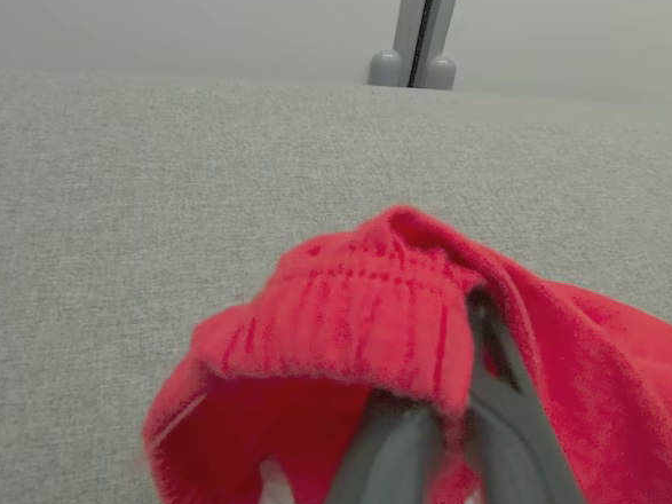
### In this image, is the spot at [234, 5] over 0.8 m away from the camera?
nope

### what is distance of the spot at [78, 30] to the camera
0.678 m.

### Looking at this photo, what's the depth of the spot at [410, 48]?
It's 0.732 m away.

### In this image, is the spot at [173, 121] over 0.6 m away from the camera?
nope

### The spot at [129, 63] and the spot at [483, 395]: which one is nearer to the camera?
The spot at [483, 395] is nearer.

### What's the camera depth reading for the spot at [213, 49]?
Depth: 0.708 m.

